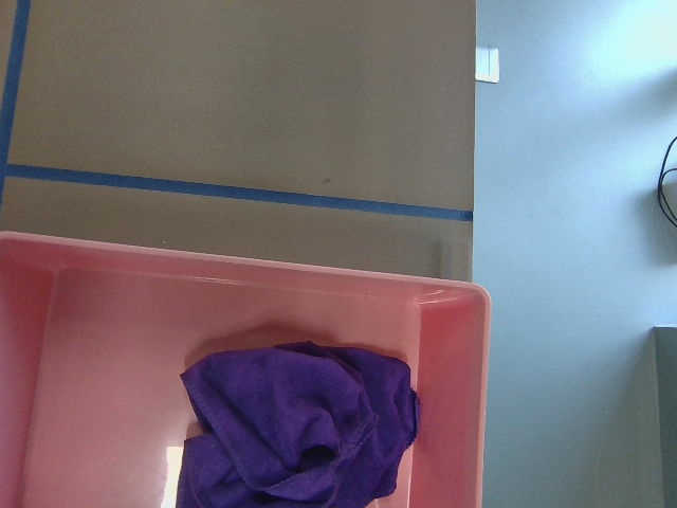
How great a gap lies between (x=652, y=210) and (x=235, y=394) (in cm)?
154.5

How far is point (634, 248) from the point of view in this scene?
1.461 meters

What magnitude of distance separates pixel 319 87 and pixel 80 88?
19.9 cm

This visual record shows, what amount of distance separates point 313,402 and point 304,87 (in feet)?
0.892

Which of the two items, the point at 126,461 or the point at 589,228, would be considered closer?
the point at 126,461

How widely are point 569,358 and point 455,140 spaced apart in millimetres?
1129

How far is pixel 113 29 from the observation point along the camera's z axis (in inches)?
16.08

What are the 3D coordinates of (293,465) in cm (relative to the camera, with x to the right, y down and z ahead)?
(-3.4, 15.7, 36.0)

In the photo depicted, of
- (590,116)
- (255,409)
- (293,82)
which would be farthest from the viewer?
(590,116)

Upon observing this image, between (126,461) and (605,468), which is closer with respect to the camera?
(126,461)

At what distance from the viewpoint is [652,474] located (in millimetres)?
1392

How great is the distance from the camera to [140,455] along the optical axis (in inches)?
14.76

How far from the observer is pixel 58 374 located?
368 mm

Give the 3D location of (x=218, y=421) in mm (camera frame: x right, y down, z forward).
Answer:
(-88, 123, 356)

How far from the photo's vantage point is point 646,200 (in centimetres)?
149.1

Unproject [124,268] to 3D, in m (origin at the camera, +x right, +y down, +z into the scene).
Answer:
(-0.165, 0.012, 0.374)

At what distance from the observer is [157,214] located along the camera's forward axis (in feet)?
1.312

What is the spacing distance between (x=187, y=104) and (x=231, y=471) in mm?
296

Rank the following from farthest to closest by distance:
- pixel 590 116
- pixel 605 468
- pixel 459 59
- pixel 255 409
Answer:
pixel 590 116
pixel 605 468
pixel 459 59
pixel 255 409

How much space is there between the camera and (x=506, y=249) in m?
1.379

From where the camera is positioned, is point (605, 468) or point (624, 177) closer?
point (605, 468)

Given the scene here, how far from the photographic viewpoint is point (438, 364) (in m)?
0.399
